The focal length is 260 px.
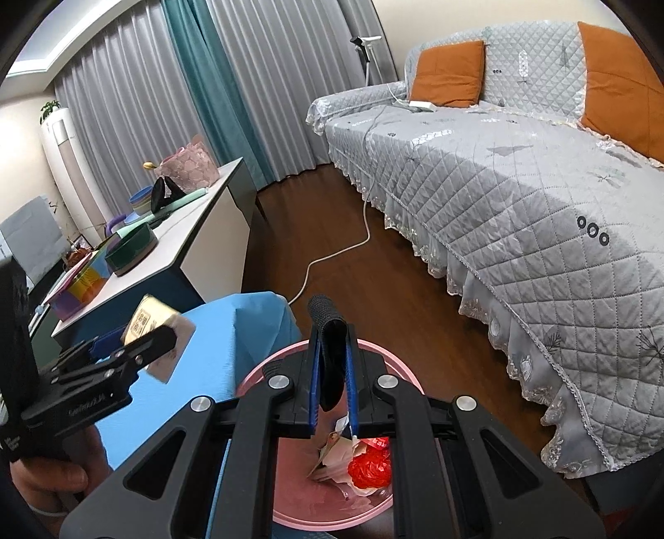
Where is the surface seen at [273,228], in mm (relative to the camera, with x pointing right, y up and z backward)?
(-323, 242, -1367)

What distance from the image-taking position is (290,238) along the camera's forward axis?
47.63 inches

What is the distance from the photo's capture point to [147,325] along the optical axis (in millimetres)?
154

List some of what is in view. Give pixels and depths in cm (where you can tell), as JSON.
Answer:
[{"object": "black ribbed strip", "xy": [330, 344]}, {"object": "pink bin", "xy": [257, 375]}, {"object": "red wrapper", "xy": [369, 467], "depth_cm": 30.1}]

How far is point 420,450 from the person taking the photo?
0.152ft

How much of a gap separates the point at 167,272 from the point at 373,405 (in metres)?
0.425

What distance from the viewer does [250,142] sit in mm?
1819

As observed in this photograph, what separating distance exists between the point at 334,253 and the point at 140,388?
81.3 centimetres

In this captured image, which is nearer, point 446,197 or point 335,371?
point 335,371

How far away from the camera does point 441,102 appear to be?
0.903 metres

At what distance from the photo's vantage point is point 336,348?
0.351 ft

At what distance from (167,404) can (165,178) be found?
0.732 meters

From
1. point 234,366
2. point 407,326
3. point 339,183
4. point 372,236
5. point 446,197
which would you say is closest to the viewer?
point 234,366

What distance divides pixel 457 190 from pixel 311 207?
1100 mm

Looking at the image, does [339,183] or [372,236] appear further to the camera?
[339,183]

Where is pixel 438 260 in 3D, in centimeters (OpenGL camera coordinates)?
(26.3, 2.9, -59.5)

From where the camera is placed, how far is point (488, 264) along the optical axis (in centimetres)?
38.7

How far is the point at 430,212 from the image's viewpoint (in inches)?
21.34
